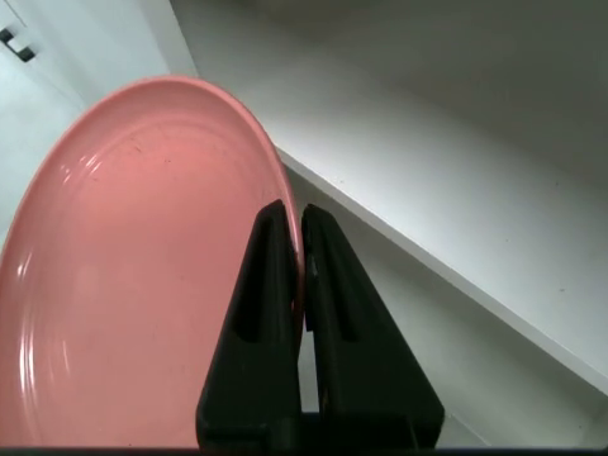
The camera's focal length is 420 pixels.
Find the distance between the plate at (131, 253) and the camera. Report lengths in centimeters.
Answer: 16.6
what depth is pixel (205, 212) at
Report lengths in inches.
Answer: 5.8
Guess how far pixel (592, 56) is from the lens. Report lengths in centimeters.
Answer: 25.5
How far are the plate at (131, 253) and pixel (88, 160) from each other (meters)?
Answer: 0.049
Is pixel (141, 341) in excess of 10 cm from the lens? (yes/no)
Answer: yes
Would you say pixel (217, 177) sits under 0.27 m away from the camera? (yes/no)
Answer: yes
